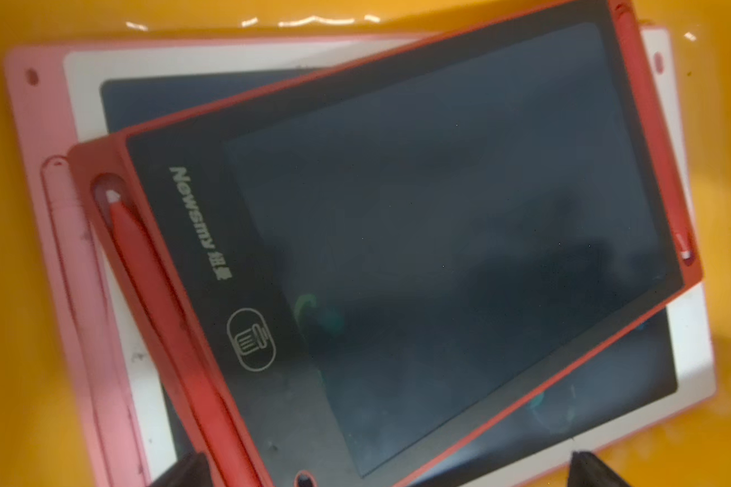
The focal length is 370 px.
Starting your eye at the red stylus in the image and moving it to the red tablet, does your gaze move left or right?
Right
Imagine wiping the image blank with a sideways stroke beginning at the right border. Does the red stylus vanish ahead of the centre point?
No
